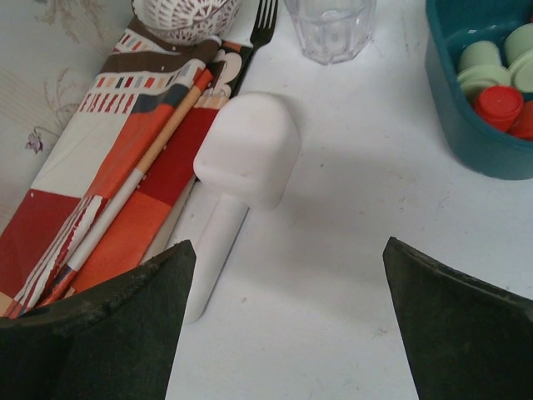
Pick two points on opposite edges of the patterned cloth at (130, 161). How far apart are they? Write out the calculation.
Physical size ≈ 24.8 cm
Endpoints: (51, 293), (201, 43)
Apparent size = √((201 - 51)² + (293 - 43)²) = 292 px
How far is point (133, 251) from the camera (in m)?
0.251
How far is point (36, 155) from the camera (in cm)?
33.5
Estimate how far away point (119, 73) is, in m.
0.346
